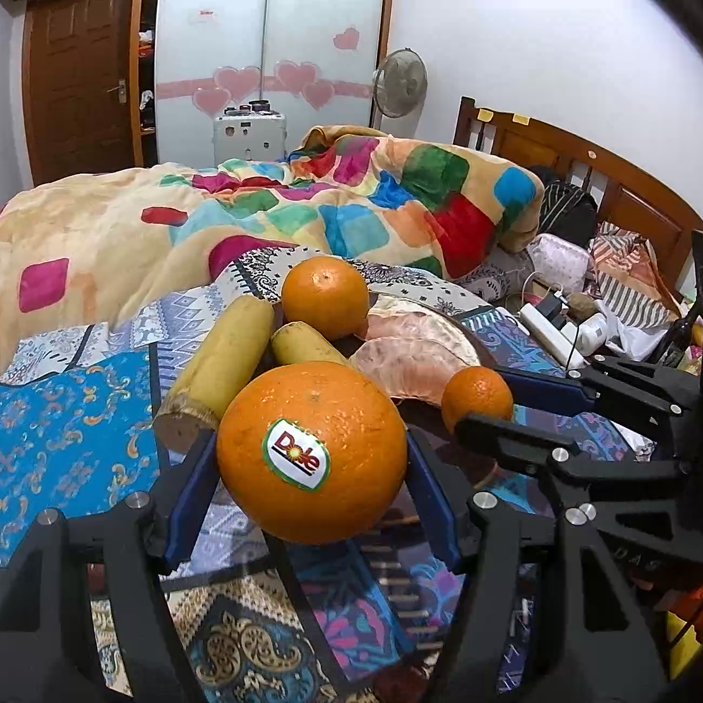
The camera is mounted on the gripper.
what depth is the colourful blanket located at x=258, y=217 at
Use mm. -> 532 millimetres
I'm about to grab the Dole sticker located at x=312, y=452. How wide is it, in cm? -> 2.1 centimetres
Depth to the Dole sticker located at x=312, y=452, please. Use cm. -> 8.6 centimetres
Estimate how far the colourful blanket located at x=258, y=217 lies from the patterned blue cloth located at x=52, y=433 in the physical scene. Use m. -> 0.466 metres
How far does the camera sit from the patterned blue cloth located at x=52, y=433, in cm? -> 17.3 centimetres
